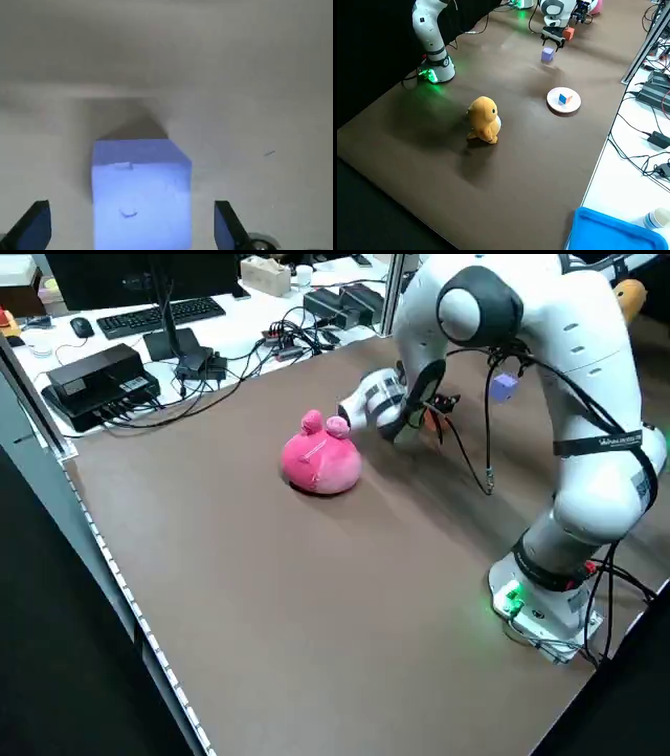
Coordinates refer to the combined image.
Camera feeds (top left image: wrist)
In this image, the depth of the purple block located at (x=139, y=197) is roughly 0.160 meters.
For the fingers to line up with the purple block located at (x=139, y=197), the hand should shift 0.003 meters to the right.
